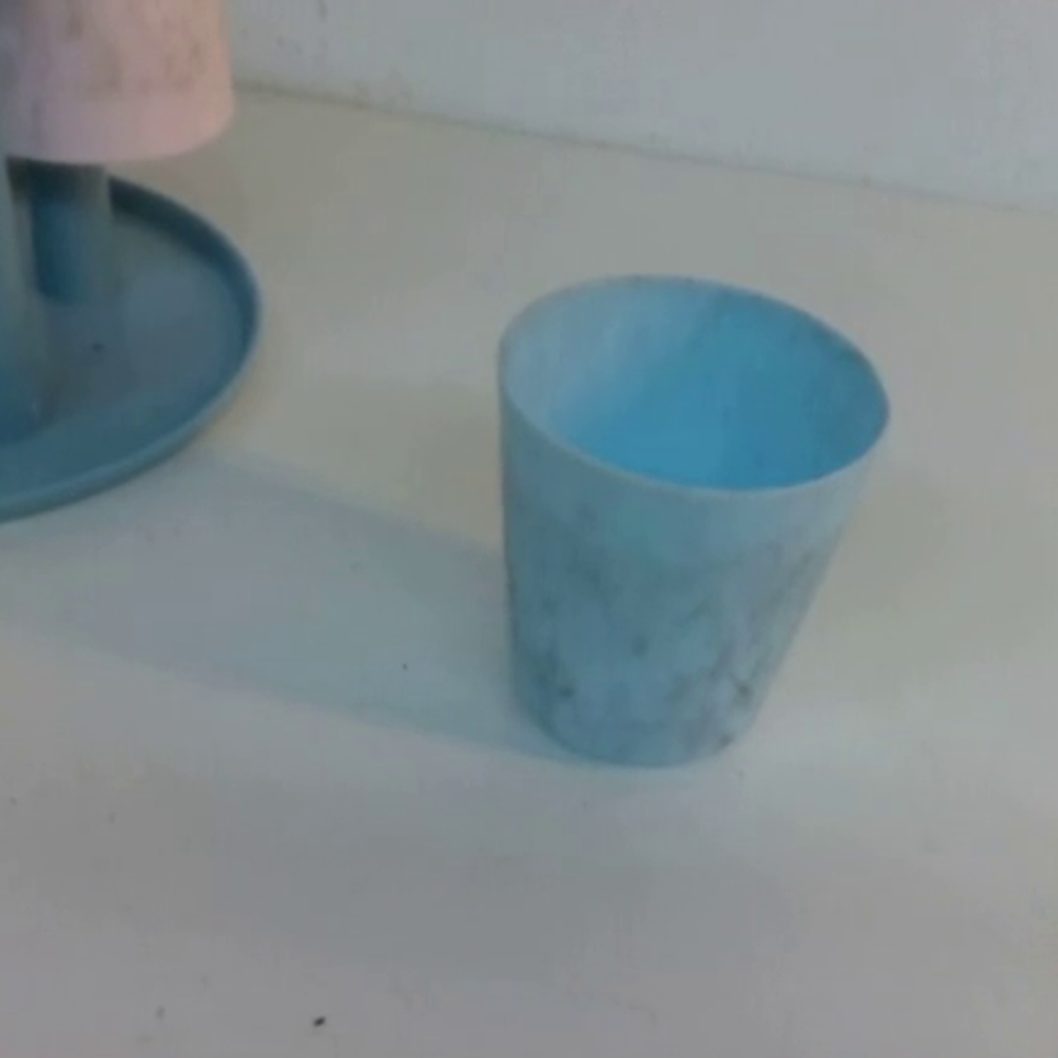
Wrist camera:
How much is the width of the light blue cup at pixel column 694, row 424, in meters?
Roughly 0.068 meters.
